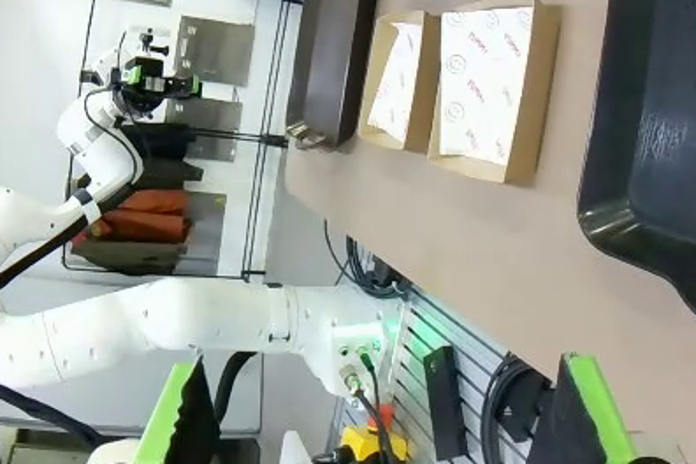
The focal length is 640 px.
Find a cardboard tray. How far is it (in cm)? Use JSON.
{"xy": [424, 101], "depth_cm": 63.9}
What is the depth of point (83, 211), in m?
1.013
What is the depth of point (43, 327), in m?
0.879
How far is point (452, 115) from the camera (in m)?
0.568
